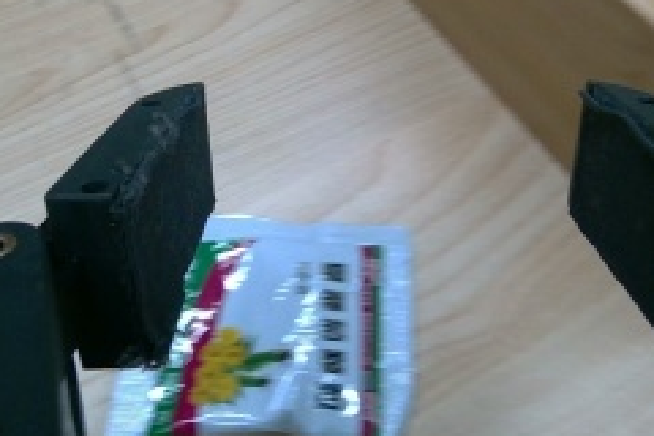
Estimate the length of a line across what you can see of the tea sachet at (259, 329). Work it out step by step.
Actual span ≈ 6.4 cm
Opposite edges: (258, 432), (262, 219)
Span in the image = sqrt((262 - 258)^2 + (432 - 219)^2) = 213 px
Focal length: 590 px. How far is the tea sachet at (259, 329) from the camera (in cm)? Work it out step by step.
Depth = focal length * actual span / span in the image = 590 * 6.4 / 213 = 17.7 cm
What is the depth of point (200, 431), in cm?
15.3
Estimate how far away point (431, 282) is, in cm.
18.9
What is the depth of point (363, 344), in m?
0.169
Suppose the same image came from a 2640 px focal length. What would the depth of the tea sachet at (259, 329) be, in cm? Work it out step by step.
Depth = focal length * actual span / span in the image = 2640 * 6.4 / 213 = 79.3 cm
